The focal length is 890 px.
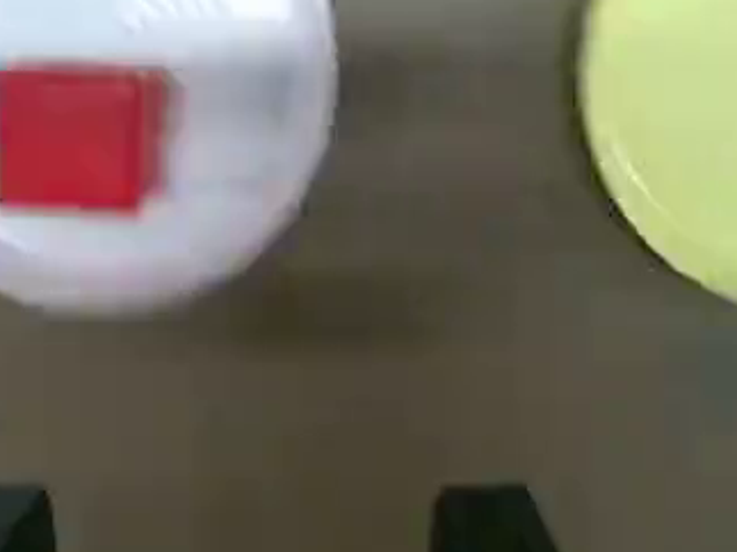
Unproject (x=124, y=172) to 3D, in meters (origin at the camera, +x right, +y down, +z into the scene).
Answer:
(-0.081, -0.034, 0.285)

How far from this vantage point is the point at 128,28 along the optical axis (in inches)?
12.50

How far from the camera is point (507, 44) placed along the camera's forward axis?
329mm

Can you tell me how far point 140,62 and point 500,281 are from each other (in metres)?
0.163

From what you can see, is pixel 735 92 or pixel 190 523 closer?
pixel 735 92

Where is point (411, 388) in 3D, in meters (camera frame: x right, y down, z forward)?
(0.017, 0.046, 0.366)

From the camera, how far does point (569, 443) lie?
37.5 centimetres

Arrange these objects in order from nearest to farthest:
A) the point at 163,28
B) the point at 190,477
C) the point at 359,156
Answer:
the point at 163,28 < the point at 359,156 < the point at 190,477

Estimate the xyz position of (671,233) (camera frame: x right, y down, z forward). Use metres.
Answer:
(0.113, -0.016, 0.339)

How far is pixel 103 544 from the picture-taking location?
38.1cm

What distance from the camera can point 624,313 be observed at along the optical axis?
36.0cm

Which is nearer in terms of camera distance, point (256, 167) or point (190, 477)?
point (256, 167)

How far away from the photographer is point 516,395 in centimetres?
36.8

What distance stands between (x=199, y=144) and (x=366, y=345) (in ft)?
0.343

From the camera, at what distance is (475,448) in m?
0.374

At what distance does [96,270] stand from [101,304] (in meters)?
0.013

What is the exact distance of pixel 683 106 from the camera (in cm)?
33.1

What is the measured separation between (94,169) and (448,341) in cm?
15.6

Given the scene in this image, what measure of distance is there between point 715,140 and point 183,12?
20.3 cm

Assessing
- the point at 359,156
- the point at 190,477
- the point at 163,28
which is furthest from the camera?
the point at 190,477

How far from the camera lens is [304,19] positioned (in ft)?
1.020

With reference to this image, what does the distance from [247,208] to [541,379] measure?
13.8 centimetres

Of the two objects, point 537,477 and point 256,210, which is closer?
point 256,210
